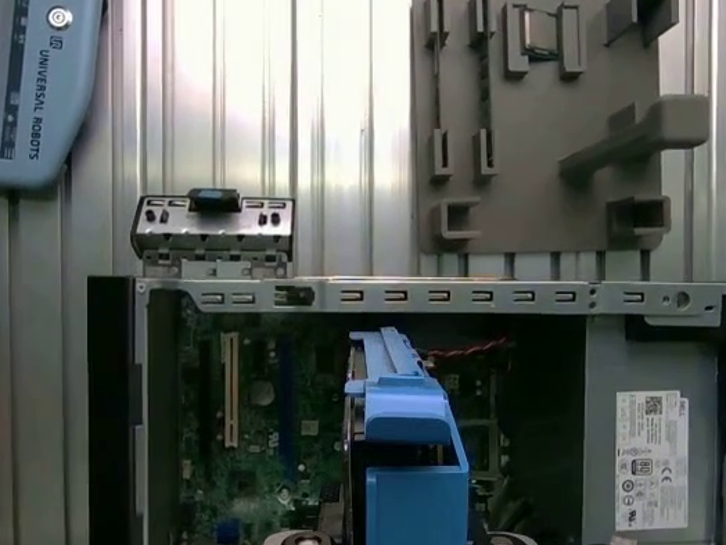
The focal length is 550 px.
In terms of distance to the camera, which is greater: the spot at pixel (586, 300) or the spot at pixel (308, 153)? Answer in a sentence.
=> The spot at pixel (308, 153) is the more distant one.
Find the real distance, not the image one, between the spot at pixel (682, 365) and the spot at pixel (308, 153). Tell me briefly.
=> Approximately 30.5 centimetres.
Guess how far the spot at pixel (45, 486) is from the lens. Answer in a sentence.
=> I'd say 42.7 centimetres.
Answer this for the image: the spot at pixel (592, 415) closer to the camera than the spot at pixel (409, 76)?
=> yes
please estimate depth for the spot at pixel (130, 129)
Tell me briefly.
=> Approximately 43.7 centimetres.
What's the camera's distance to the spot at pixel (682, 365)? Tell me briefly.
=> About 30.1 centimetres.
